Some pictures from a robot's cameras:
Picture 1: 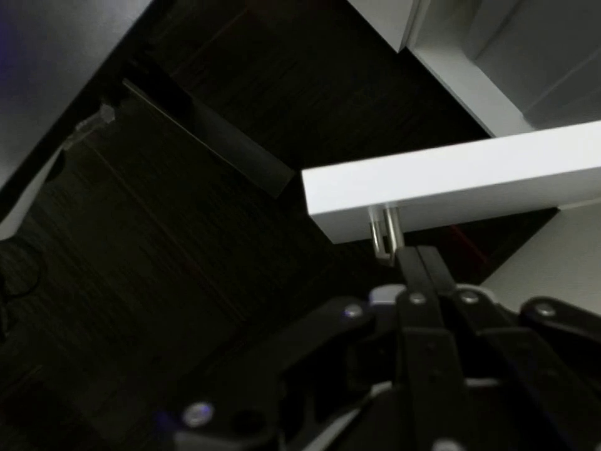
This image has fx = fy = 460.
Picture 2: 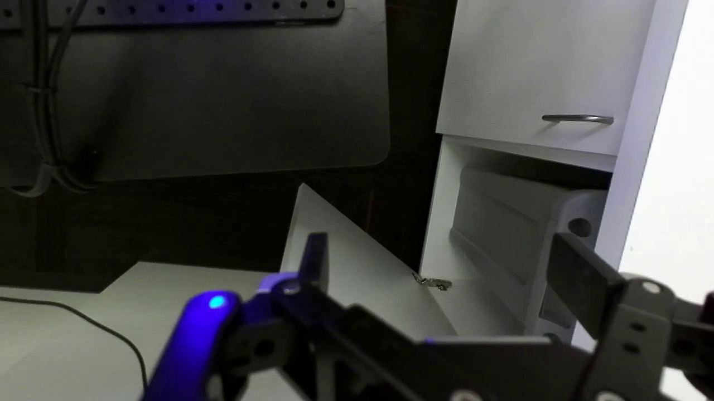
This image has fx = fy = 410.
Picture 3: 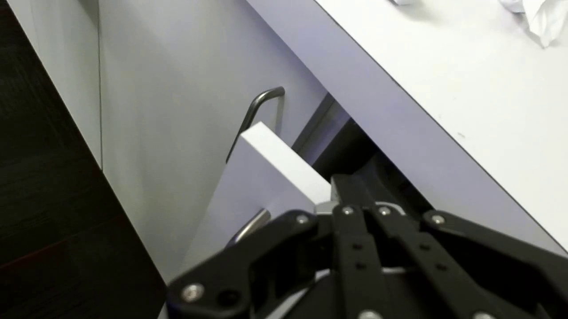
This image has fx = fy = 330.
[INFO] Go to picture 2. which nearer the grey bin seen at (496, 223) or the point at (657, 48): the point at (657, 48)
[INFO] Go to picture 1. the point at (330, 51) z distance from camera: 106.3 centimetres
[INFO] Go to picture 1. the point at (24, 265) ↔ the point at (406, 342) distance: 109.4 centimetres
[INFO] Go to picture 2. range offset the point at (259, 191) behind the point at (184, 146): 81.4 centimetres
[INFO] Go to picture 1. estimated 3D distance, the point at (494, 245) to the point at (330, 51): 58.2 centimetres
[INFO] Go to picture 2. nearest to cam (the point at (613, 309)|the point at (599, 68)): the point at (613, 309)
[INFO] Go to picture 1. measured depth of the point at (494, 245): 100.8 centimetres
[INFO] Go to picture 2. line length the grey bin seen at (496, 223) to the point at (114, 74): 75.9 centimetres
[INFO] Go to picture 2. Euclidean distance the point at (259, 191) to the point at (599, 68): 96.1 centimetres
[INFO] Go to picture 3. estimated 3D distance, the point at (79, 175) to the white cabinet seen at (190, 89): 78.0 centimetres
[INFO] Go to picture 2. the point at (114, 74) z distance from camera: 40.6 centimetres
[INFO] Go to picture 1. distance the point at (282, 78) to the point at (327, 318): 101.6 centimetres
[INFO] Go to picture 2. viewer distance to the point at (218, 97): 42.2 centimetres
